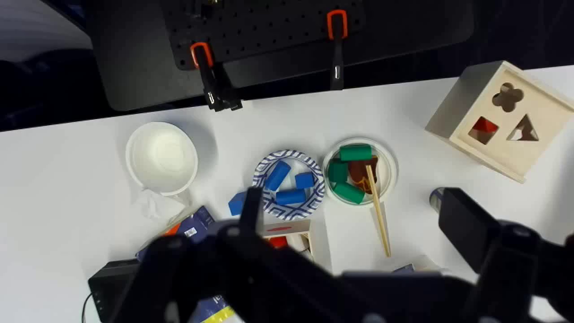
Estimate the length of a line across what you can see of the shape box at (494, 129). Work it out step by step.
Actual size ≈ 14.6 cm
Edge pixels: (476, 160), (527, 76)
Size in the image = √((527 − 476)² + (160 − 76)²) = 98 px
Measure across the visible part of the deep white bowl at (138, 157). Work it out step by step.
Actual size ≈ 15.0 cm
Edge pixels: (134, 131), (189, 186)
Size in the image = √((189 − 134)² + (186 − 131)²) = 78 px
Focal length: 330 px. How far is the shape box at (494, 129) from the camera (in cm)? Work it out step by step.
Depth = focal length × actual size / size in the image = 330 × 14.6 / 98 = 49.2 cm
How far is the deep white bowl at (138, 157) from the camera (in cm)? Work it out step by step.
Depth = focal length × actual size / size in the image = 330 × 15.0 / 78 = 63.5 cm
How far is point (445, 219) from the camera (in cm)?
15.6
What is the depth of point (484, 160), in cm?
53.2
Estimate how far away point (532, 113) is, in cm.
52.3
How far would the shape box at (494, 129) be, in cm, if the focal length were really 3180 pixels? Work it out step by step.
Depth = focal length × actual size / size in the image = 3180 × 14.6 / 98 = 473.8 cm
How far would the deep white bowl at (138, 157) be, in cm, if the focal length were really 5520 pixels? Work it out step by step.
Depth = focal length × actual size / size in the image = 5520 × 15.0 / 78 = 1061.5 cm
